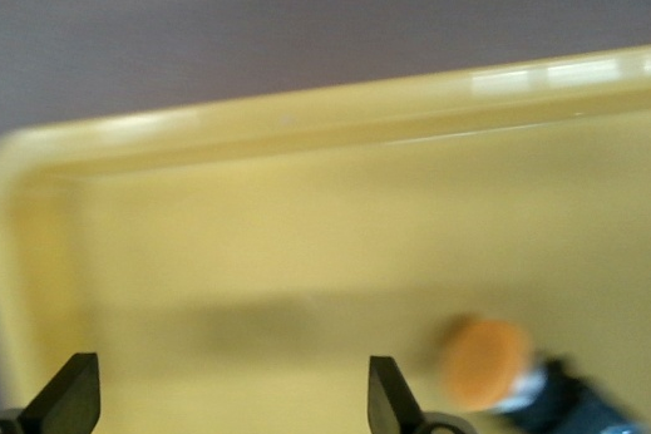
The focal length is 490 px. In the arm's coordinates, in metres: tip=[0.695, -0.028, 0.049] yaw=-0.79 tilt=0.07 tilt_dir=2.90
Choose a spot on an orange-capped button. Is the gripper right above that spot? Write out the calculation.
Orange-capped button: at (526, 385)
Going straight down, the gripper lands at: (252, 309)
Offset right in the image ≈ 0.108 m
Offset up in the image ≈ -0.018 m
Image right, in the arm's axes = (cos(yaw), sin(yaw)) = (cos(-0.79), sin(-0.79)) = (0.704, -0.710)
Image up, in the arm's axes = (-sin(yaw), cos(yaw)) = (0.710, 0.704)
Move = offset right × image right + offset up × image up = 0.108 × (0.704, -0.710) + (-0.018) × (0.710, 0.704) = (0.063, -0.089) m
Target = tip + move = (0.695, -0.028) + (0.063, -0.089) = (0.758, -0.117) m
Length of the move = √(0.063² + (-0.089)²) = 0.109 m
Lined up (within 0.02 m)? 0.109 ≥ 0.02, so no
